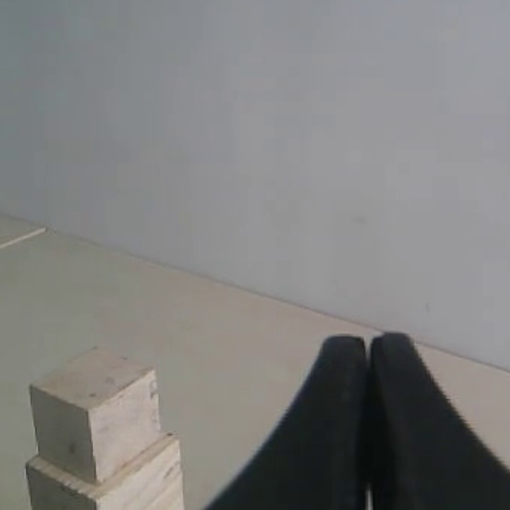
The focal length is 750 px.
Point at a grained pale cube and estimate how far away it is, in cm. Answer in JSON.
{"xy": [95, 408], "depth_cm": 32.7}
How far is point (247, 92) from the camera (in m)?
0.833
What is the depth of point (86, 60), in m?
0.951
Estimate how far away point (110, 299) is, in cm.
89.1
